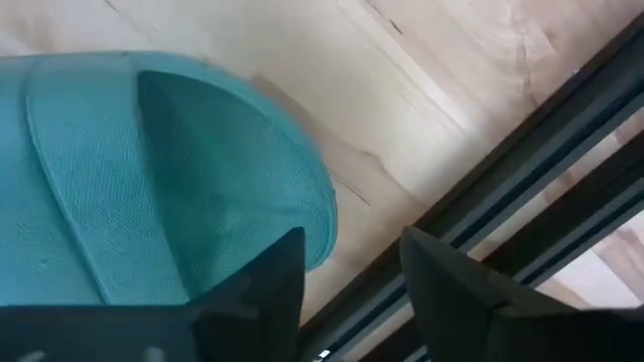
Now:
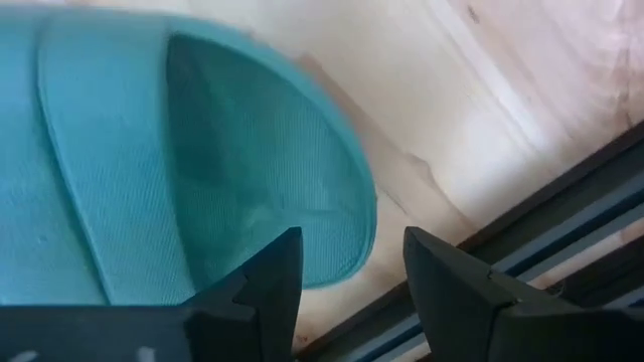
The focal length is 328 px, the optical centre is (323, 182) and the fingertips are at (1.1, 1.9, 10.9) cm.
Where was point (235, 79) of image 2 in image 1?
[198, 104]
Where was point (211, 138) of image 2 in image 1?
[183, 156]
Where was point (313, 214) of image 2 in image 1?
[282, 212]
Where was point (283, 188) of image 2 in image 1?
[252, 193]
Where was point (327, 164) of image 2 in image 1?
[288, 167]
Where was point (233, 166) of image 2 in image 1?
[206, 178]
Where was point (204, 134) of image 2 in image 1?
[177, 153]
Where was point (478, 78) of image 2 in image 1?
[408, 80]
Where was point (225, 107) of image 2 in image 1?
[194, 130]
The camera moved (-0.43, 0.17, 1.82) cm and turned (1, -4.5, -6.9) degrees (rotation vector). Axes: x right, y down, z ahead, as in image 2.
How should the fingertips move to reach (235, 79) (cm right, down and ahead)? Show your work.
In image 1: (198, 104)
Lens distortion: small
With the camera's turn undone = (198, 104) rotated by (-1, 4.5, 6.9) degrees = (237, 99)
Disparity in y = 99 - 79 = 20 px
Pixels from centre = 99 - 182 = -83 px
Depth = (focal length * move down - pixels from centre * move ahead) / disparity = (328 * 0.17 - (-83) * 1.82) / 20 = (55.76 - (-151.06)) / 20 = 206.82 / 20 = 10.3 cm
Right of the camera = (x - centre x) * depth / focal length = (235 - 323) * 10.3 / 328 = -2.8 cm
Down from the camera = (y - centre y) * depth / focal length = (79 - 182) * 10.3 / 328 = -3.2 cm
From the fingertips = (right, down, depth) - fingertips = (-2.8, -3.2, 10.3) - (1.1, 1.9, 10.9) = (-3.9, -5.1, -0.6) cm
Would closing now pinch that exact spot? no
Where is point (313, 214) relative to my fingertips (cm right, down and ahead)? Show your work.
In image 1: (282, 212)
Lens distortion: small
With the camera's turn undone = (282, 212) rotated by (-1, 4.5, 6.9) degrees = (304, 214)
Disparity in x = 304 - 313 = -9 px, too small to triangulate
Depth ≈ 12.4 cm
Right of the camera = (x - centre x) * depth / focal length = (313 - 323) * 12.4 / 328 = -0.4 cm
Down from the camera = (y - centre y) * depth / focal length = (214 - 182) * 12.4 / 328 = 1.2 cm
From the fingertips = (right, down, depth) - fingertips = (-0.4, 1.2, 12.4) - (1.1, 1.9, 10.9) = (-1.5, -0.7, 1.5) cm
Would closing now pinch that exact spot? no
